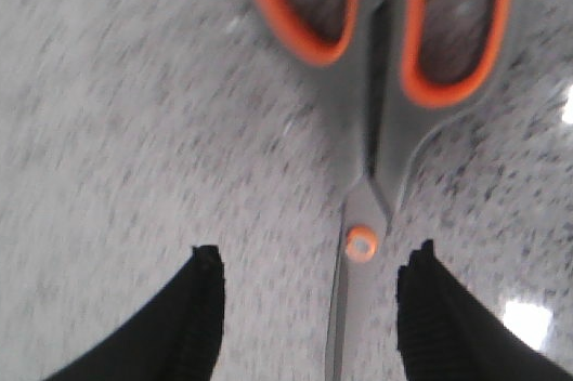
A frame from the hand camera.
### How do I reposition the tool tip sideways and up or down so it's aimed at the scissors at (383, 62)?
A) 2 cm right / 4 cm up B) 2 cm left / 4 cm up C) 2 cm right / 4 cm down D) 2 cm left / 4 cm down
A)

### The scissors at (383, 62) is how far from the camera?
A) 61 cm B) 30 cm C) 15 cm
C)

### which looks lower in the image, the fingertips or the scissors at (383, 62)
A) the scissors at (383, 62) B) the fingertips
B)

